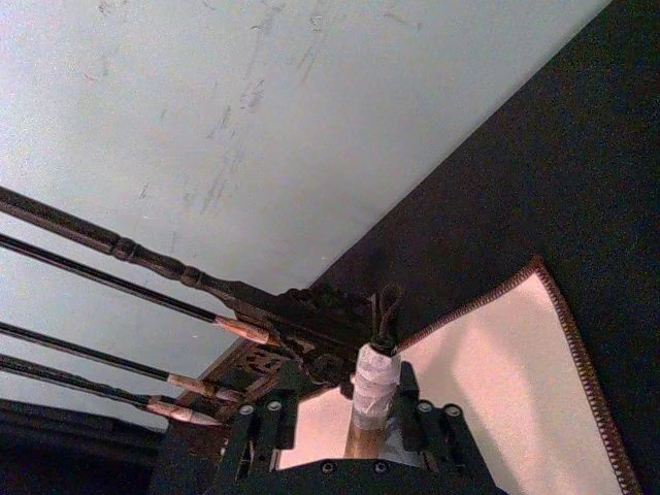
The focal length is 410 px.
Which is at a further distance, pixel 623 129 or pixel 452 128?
pixel 452 128

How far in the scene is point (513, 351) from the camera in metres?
0.221

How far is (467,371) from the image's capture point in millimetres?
242

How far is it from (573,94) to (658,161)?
3.27 inches

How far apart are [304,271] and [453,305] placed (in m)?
0.252

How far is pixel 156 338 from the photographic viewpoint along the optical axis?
26.24 inches

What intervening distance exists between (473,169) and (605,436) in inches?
8.11

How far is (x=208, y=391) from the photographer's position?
0.353 meters

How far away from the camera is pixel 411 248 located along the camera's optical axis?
35.0 cm

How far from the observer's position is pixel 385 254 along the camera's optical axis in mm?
387

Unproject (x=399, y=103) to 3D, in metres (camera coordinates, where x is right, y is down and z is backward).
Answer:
(0.059, -0.117, -0.330)

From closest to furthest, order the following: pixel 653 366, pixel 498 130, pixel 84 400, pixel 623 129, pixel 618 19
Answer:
pixel 653 366 < pixel 623 129 < pixel 618 19 < pixel 498 130 < pixel 84 400

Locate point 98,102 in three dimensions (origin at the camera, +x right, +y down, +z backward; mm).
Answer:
(-195, -123, -342)

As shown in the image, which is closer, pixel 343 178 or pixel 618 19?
pixel 618 19

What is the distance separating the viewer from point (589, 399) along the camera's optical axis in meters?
0.176

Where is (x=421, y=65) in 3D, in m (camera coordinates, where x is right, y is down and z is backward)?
(0.071, -0.138, -0.306)

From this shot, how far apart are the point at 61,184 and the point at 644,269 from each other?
483 mm

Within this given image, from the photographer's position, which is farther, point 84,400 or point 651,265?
point 84,400

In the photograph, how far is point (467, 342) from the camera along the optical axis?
0.251 meters

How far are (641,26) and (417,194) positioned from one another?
0.191 metres

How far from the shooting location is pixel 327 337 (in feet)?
0.914

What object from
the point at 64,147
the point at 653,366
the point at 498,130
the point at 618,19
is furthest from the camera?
the point at 64,147

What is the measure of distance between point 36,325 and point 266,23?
631 mm
